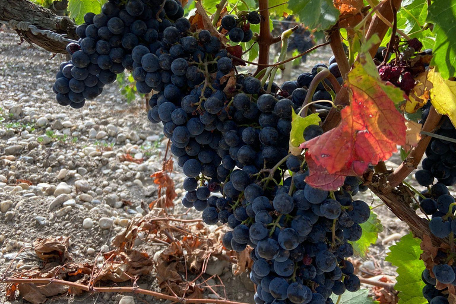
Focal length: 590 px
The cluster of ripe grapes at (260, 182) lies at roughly 16 inches from the camera.
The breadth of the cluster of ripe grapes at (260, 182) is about 4 inches.
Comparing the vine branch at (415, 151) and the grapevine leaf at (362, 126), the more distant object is the vine branch.
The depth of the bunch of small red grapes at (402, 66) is 15 inches.
